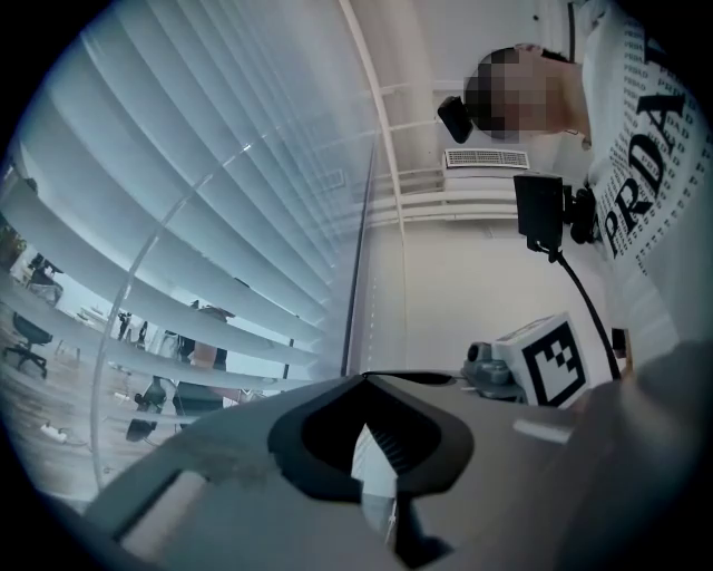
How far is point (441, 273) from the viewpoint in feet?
4.14

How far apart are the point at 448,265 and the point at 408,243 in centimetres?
40.5

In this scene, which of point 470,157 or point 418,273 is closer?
point 470,157

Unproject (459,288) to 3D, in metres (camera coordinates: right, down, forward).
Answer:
(0.790, 0.017, 1.180)

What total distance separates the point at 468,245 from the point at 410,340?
941 millimetres

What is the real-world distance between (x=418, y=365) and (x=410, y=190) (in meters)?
1.41

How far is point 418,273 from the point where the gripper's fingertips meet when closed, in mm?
1318

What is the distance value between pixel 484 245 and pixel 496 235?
0.18 meters

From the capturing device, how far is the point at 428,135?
38.25 inches

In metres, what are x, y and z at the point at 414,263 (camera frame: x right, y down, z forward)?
(0.488, -0.188, 1.365)

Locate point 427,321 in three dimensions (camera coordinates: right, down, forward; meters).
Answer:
(0.518, 0.264, 1.173)

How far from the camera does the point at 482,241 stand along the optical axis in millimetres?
1240

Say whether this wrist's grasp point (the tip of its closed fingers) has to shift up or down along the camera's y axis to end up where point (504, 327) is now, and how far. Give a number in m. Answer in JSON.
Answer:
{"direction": "down", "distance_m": 0.250}

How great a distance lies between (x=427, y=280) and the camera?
128.1 centimetres

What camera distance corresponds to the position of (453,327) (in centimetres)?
110.2

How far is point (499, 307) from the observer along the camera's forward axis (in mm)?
1039

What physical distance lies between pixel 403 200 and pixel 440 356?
1.14 metres

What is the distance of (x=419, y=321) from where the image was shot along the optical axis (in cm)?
118.8

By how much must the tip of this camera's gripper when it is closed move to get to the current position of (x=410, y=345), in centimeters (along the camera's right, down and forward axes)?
(37.9, 37.5, 103.9)

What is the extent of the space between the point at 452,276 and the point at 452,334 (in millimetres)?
453

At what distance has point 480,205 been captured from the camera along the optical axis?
1020 mm

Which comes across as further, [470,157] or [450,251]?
[450,251]

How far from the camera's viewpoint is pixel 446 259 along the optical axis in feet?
4.24
